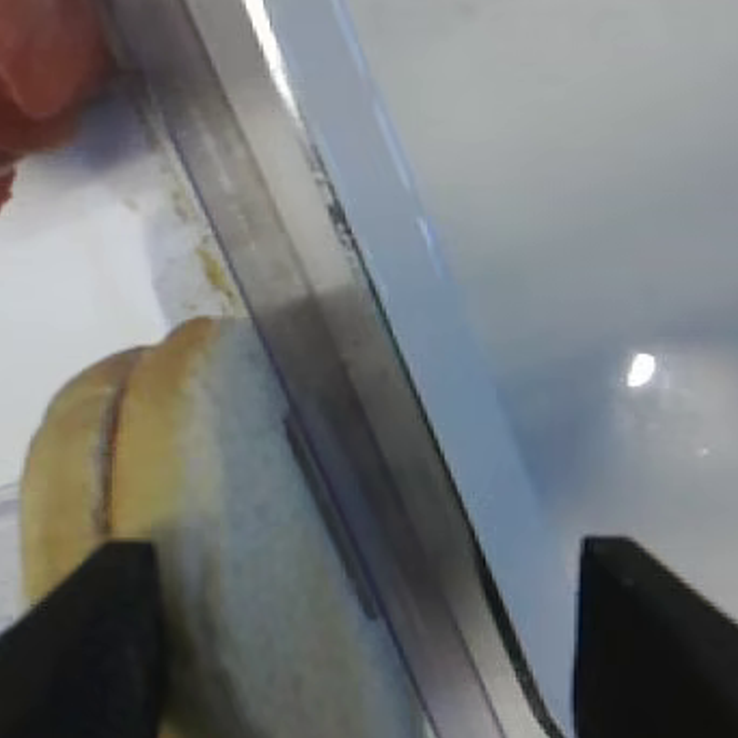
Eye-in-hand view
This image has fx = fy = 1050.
Operator: Should the end effector go left or right so it's aligned with the bun halves located at <240, 663>?
Robot: Left.
Operator: please estimate depth for the bun halves located at <240, 663>
A rough figure will do.
Robot: 13 cm.
Operator: For the tool to point directly at the bun halves located at <240, 663>, does it move up or down in the camera picture?
Robot: Down.
